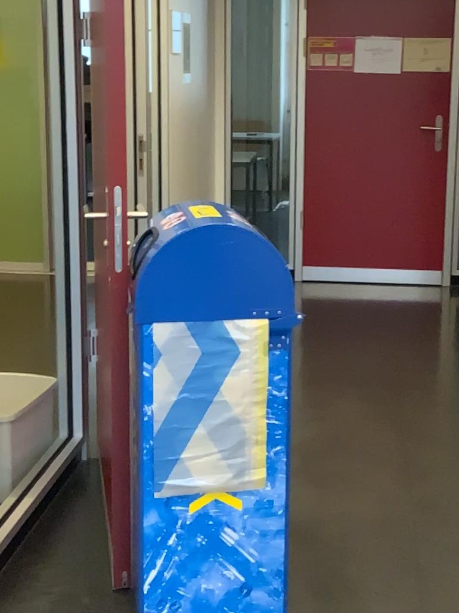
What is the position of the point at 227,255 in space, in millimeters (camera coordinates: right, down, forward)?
(-5, -119, 2206)

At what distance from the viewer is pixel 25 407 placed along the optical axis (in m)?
3.30

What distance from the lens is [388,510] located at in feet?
10.3

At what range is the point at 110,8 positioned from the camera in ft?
10.5

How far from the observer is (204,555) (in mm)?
2368

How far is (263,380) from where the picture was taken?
2.27 m

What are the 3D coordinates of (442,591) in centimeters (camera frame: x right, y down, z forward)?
(59, 78, 268)

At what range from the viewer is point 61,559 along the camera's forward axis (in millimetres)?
2862

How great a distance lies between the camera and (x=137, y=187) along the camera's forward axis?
462 centimetres

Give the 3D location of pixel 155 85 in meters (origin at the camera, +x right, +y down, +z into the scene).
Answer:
(-0.37, -1.09, 4.63)

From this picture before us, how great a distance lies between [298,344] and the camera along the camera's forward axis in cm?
487

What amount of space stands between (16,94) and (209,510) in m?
1.58

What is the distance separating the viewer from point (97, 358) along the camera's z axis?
11.3 ft
